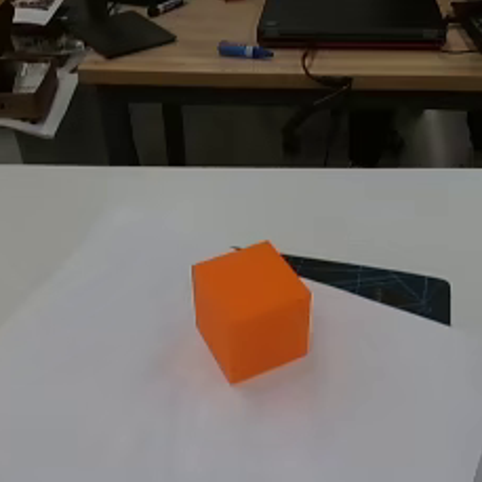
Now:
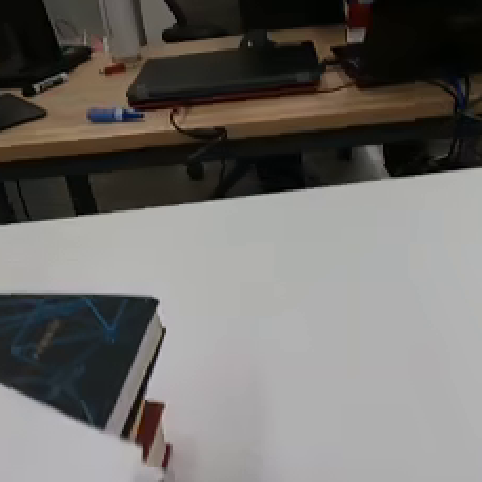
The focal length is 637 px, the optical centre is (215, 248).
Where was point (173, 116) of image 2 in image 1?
[305, 60]
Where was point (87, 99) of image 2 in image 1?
[212, 29]
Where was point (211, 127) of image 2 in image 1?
[339, 75]
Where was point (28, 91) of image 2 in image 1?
[153, 11]
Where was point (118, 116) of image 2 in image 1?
[249, 53]
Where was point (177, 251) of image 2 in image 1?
[365, 212]
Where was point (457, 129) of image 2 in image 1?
out of view
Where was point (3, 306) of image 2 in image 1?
[331, 268]
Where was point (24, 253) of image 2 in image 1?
[229, 196]
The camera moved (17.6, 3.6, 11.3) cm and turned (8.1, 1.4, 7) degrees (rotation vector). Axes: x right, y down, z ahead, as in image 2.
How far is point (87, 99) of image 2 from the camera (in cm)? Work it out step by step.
Same point in image 1: (212, 29)
Lens distortion: small
Without the rotation = (212, 29) rotated by (-8.1, -1.4, -7) degrees = (176, 128)
Shift in x = 176 - 87 = 89 px
Pixels from centre = 176 - 215 = -39 px
Depth = (focal length * move right - pixels from centre * move ahead) / shift = (637 * 17.6 - (-39) * 11.3) / 89 = (11211.2 - (-440.7)) / 89 = 11651.9 / 89 = 130.9 cm
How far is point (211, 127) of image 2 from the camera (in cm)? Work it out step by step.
Same point in image 1: (339, 75)
Lens distortion: small
Without the rotation = (339, 75) rotated by (-8.1, -1.4, -7) degrees = (304, 157)
Shift in x = 304 - 211 = 93 px
Pixels from centre = 304 - 215 = 89 px
Depth = (focal length * move right - pixels from centre * move ahead) / shift = (637 * 17.6 - 89 * 11.3) / 93 = (11211.2 - 1005.7) / 93 = 10205.5 / 93 = 109.7 cm
